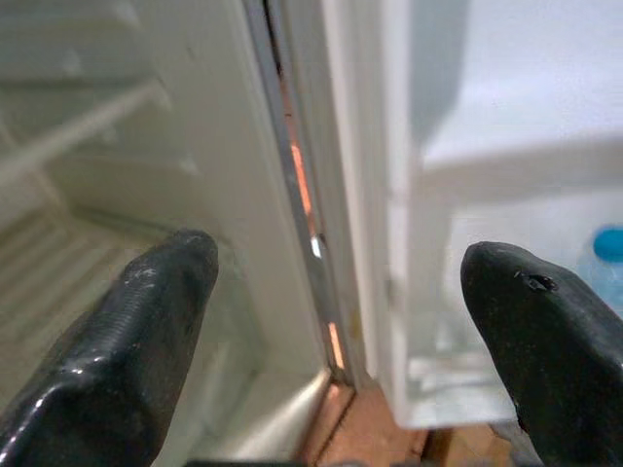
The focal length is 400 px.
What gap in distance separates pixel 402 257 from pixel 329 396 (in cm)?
39.1

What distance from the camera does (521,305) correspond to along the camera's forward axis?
0.249 ft

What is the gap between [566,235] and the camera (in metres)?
0.351

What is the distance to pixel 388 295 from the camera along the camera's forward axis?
0.979 ft

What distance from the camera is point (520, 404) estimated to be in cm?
7.6

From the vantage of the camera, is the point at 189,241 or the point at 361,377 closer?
the point at 189,241

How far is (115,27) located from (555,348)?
355 millimetres

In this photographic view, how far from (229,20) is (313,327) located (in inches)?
14.06

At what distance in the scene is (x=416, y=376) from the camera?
38.7cm

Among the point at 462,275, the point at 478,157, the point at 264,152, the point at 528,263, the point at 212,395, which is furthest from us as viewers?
the point at 212,395

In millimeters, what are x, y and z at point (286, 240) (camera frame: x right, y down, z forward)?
(-30, 10, 406)

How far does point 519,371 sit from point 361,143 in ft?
0.611

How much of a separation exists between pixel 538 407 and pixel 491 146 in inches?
7.34

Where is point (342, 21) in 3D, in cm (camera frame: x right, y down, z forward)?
(1.4, -11.1, 20.9)

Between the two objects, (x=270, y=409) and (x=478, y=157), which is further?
(x=270, y=409)

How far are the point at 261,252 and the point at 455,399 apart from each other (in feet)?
0.857

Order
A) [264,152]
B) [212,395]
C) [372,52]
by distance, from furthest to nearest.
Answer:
[212,395] > [264,152] > [372,52]

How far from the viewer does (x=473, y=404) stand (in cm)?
41.8

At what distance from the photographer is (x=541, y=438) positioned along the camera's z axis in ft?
0.231

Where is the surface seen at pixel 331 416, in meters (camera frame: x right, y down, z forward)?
(0.022, 0.268, 0.562)

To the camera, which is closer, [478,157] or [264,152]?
[478,157]

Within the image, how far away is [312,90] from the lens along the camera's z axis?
27.4cm

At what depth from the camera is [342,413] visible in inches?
22.22
